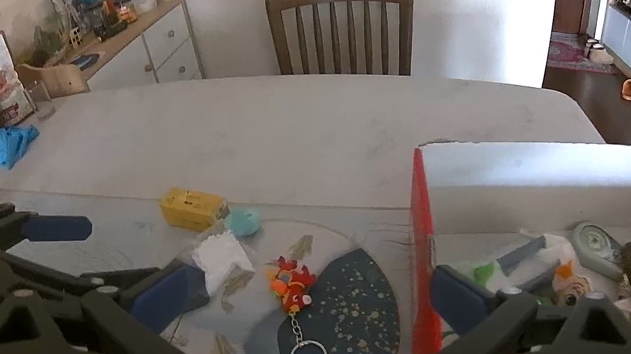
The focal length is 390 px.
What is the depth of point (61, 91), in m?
0.771
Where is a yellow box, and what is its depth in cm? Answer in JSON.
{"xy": [193, 208], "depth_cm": 39.4}
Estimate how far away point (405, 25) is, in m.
1.091
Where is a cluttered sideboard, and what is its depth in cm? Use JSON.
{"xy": [138, 42], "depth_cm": 97.2}
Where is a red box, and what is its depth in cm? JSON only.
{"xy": [422, 230], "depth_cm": 26.1}
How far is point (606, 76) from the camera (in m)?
2.009
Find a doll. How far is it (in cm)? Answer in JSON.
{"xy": [572, 287], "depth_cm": 23.8}
